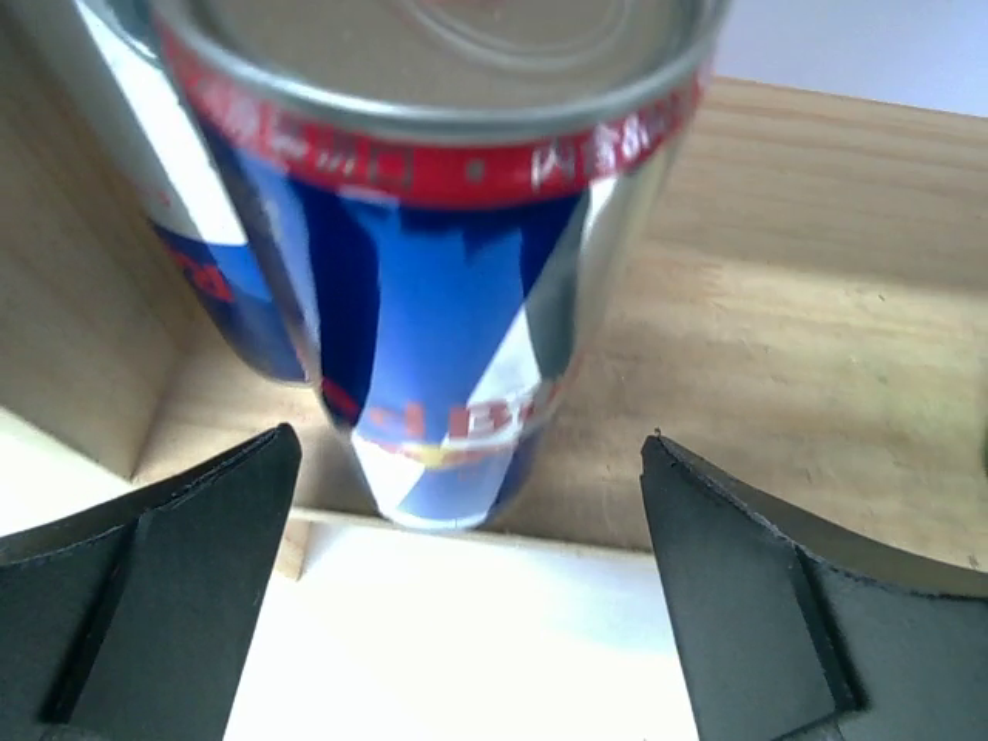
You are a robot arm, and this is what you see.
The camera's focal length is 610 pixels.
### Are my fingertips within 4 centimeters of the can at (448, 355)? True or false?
false

